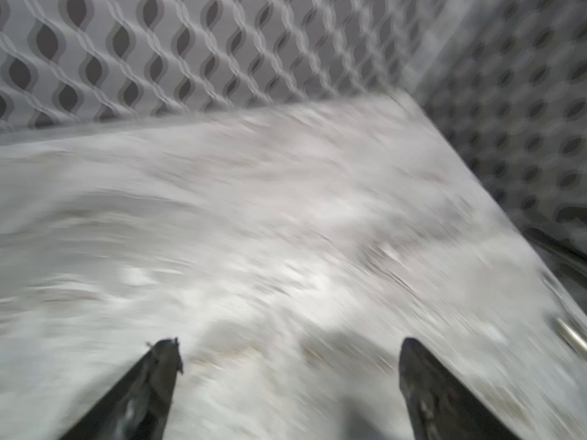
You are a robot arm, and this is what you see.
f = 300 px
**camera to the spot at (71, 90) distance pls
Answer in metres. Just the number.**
0.384

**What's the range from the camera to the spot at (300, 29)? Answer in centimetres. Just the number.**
45.6

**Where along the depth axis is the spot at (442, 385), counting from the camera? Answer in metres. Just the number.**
0.077

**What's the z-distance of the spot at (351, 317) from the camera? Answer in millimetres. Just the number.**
408

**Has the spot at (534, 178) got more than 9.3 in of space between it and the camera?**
Yes

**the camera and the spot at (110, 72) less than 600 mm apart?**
Yes

